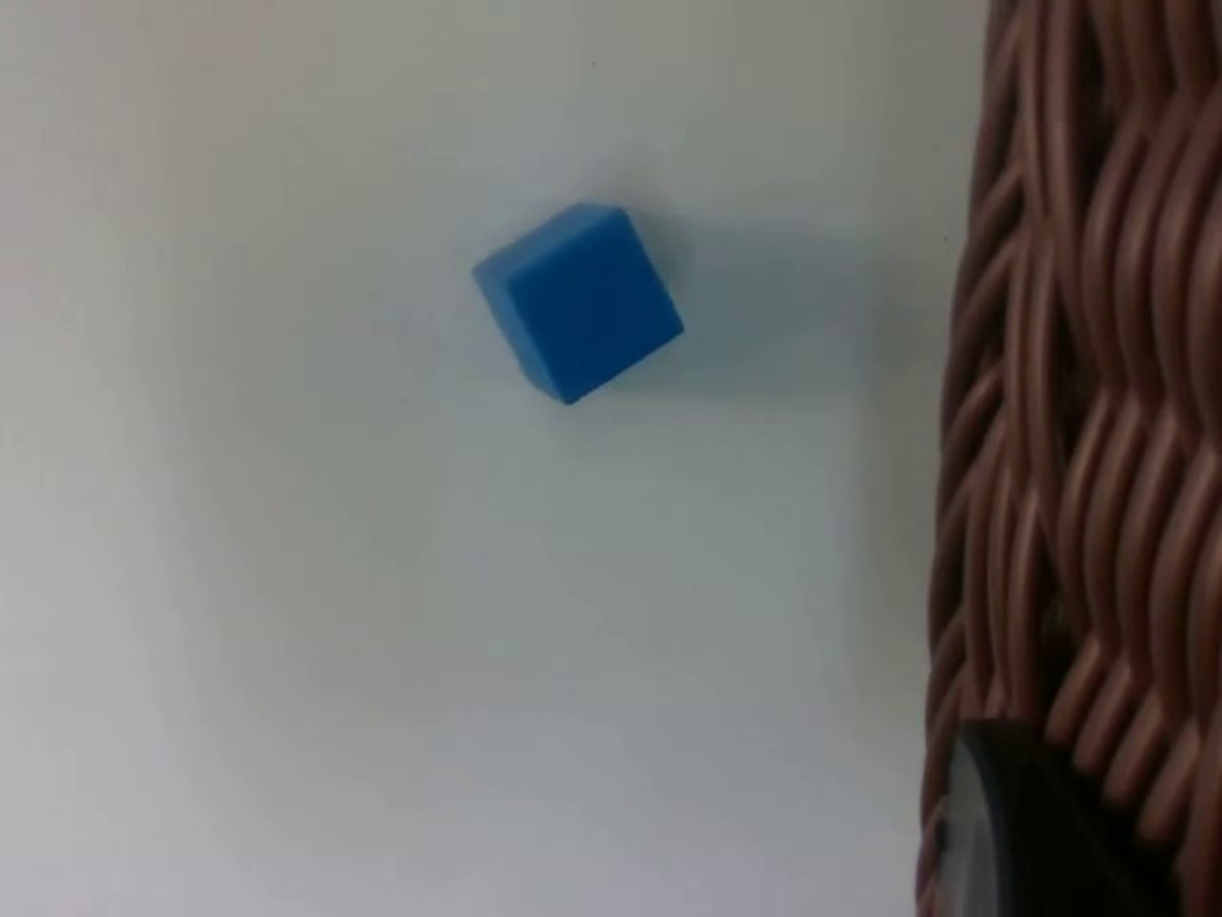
Determine the physical width of the blue block. A rough figure will do. Say it as you would aloud.
Thirty-six millimetres

What's the distance to the blue block from the camera position? A rough figure will do. Say it as you would aloud.
Two hundred thirty-seven millimetres

